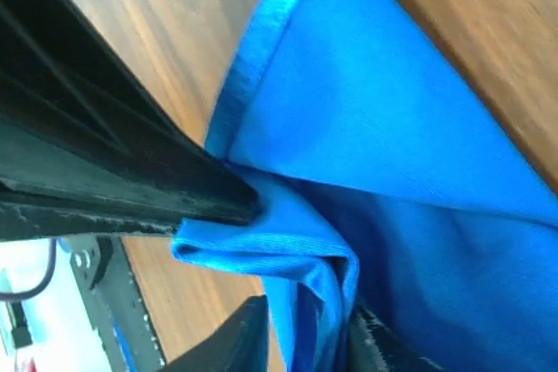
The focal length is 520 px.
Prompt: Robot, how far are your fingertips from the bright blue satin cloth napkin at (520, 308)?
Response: approx. 6.4cm

